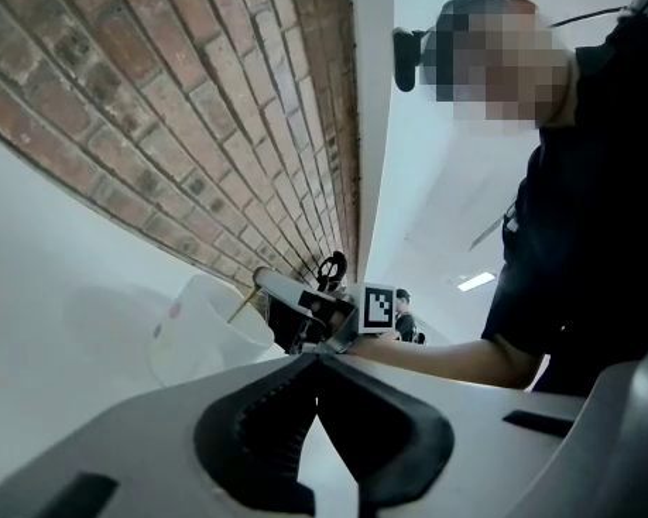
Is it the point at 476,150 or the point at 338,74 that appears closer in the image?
the point at 338,74

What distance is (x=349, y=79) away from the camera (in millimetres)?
515

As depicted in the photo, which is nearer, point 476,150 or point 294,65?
point 294,65

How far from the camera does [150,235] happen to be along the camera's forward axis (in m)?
0.361

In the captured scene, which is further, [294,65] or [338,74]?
[338,74]

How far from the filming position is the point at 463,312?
15.488ft

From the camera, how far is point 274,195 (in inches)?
23.86

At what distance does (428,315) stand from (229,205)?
17.879 ft

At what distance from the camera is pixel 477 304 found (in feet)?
13.735

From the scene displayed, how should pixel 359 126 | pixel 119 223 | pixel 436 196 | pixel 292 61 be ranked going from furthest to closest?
pixel 436 196 > pixel 359 126 > pixel 292 61 > pixel 119 223

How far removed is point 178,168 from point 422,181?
1.902 m

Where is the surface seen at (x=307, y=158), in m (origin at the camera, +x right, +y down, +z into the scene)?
(-0.051, -0.311, 0.618)

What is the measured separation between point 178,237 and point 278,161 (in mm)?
322

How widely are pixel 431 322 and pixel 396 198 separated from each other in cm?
470.1

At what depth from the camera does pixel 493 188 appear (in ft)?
6.871

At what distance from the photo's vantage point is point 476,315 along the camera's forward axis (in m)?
4.444

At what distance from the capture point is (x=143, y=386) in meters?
0.159

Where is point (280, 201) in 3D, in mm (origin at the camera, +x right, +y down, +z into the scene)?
(-137, -183, 646)

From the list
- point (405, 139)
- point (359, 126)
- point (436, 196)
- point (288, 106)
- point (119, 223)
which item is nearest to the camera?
point (119, 223)

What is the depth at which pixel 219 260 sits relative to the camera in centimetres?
58.1

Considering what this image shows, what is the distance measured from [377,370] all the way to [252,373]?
56mm

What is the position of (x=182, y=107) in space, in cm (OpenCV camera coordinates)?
(-23.5, -25.4, 26.7)

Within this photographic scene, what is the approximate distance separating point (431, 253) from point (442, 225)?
3.331 ft
